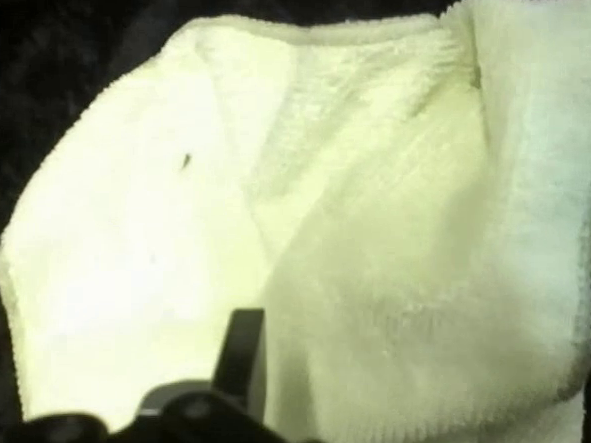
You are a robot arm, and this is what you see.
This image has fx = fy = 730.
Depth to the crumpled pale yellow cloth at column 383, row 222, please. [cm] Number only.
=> 18.5
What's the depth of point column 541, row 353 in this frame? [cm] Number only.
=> 15.6
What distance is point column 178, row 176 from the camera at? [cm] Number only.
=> 22.7
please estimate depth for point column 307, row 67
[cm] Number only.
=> 20.4
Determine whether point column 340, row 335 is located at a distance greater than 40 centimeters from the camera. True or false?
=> false
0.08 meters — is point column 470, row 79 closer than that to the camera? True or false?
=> false
